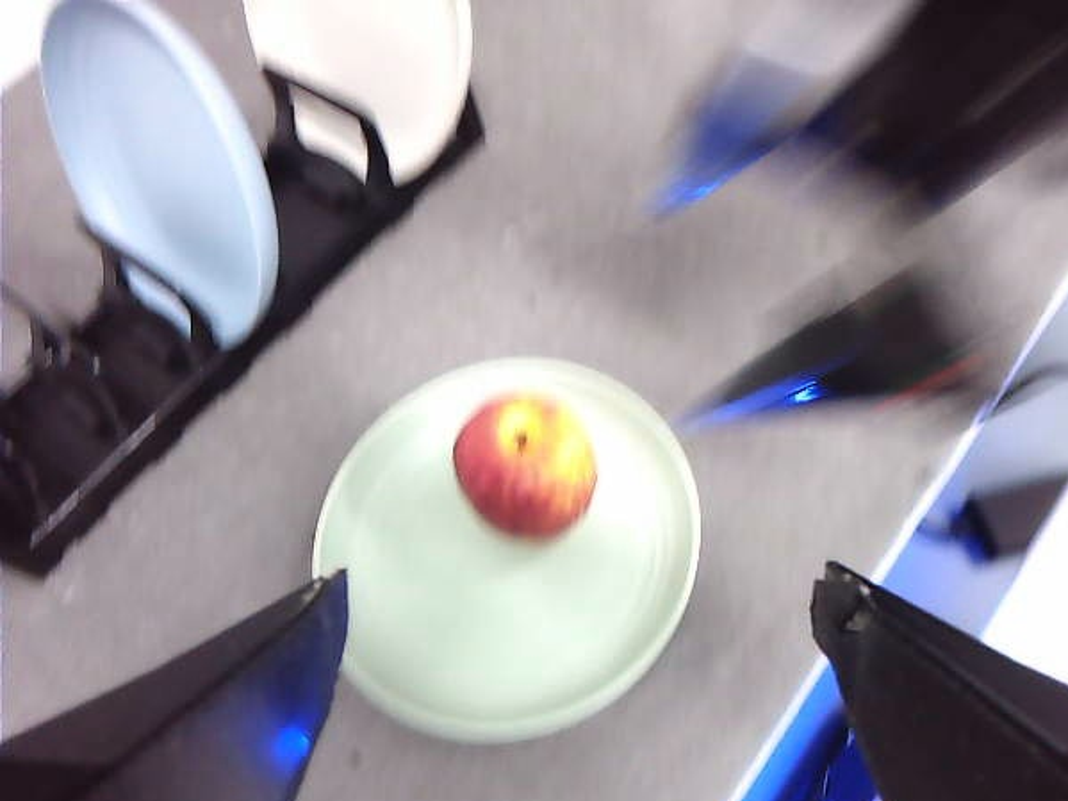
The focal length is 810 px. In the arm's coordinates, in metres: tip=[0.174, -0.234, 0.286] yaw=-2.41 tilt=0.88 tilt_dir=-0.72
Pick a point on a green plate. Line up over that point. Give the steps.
Green plate: pixel (446, 659)
Where the gripper would land: (675, 787)
Offset right in the image ≈ -0.111 m
Offset up in the image ≈ 0.061 m
Image right, in the arm's axes = (cos(yaw), sin(yaw)) = (cos(-2.41), sin(-2.41)) = (-0.744, -0.668)
Image up, in the arm's axes = (-sin(yaw), cos(yaw)) = (0.668, -0.744)
Move = offset right · image right + offset up · image up = -0.111 · (-0.744, -0.668) + 0.061 · (0.668, -0.744) = (0.123, 0.029) m
New position = tip + move = (0.174, -0.234) + (0.123, 0.029) = (0.297, -0.205) m
Distance to move = √(0.123² + 0.029²) = 0.126 m
Lined up before the move (within 0.02 m)? 0.126 ≥ 0.02, so no
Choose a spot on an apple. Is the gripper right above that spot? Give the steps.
Apple: pixel (526, 464)
Where the gripper would land: (675, 787)
Offset right in the image ≈ -0.057 m
Offset up in the image ≈ 0.131 m
Image right, in the arm's axes = (cos(yaw), sin(yaw)) = (cos(-2.41), sin(-2.41)) = (-0.744, -0.668)
Image up, in the arm's axes = (-sin(yaw), cos(yaw)) = (0.668, -0.744)
Move = offset right · image right + offset up · image up = -0.057 · (-0.744, -0.668) + 0.131 · (0.668, -0.744) = (0.130, -0.059) m
New position = tip + move = (0.174, -0.234) + (0.130, -0.059) = (0.304, -0.293) m
Distance to move = √(0.130² + (-0.059)²) = 0.143 m
Lined up (within 0.02 m)? 0.143 ≥ 0.02, so no
